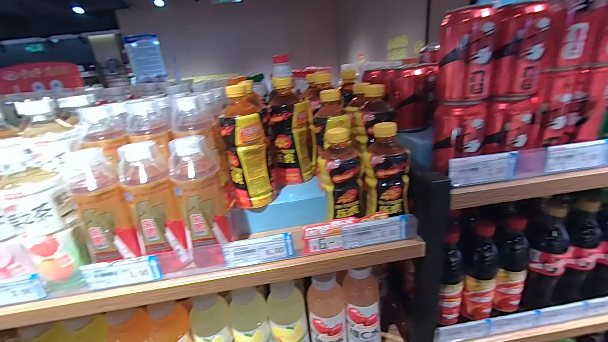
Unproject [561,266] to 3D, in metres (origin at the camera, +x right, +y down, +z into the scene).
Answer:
(0.458, 0.170, 0.480)

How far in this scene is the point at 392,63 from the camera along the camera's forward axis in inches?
32.38

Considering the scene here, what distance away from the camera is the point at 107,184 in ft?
1.25

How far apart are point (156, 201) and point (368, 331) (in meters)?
0.41

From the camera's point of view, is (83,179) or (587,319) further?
(587,319)

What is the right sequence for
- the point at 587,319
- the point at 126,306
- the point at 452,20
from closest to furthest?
the point at 452,20, the point at 126,306, the point at 587,319

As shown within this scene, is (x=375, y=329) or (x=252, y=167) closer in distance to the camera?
(x=252, y=167)

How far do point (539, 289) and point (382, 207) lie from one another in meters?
0.39

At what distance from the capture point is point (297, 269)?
0.39 metres

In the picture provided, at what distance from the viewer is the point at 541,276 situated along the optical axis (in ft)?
1.64

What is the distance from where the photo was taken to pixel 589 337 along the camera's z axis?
0.61 m

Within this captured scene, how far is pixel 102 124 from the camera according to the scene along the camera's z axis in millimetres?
420

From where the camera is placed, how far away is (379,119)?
42.3 centimetres

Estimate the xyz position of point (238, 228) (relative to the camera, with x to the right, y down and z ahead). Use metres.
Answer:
(-0.111, 0.097, 0.457)

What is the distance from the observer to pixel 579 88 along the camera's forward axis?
14.85 inches

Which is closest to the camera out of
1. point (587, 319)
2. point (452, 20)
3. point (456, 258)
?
point (452, 20)

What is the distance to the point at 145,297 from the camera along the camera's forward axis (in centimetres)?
38.7

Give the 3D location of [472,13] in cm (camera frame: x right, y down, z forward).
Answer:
(20.5, -19.1, 32.8)

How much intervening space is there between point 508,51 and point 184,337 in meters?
0.65

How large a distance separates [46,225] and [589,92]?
29.87 inches

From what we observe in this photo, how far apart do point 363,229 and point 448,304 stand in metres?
0.24

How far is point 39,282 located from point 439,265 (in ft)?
1.92
